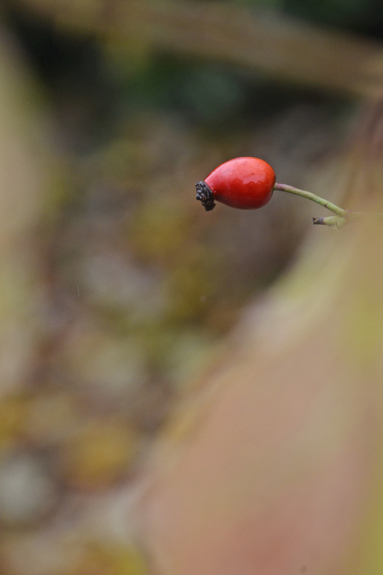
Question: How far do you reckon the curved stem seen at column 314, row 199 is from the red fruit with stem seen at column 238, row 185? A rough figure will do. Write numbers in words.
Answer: two centimetres

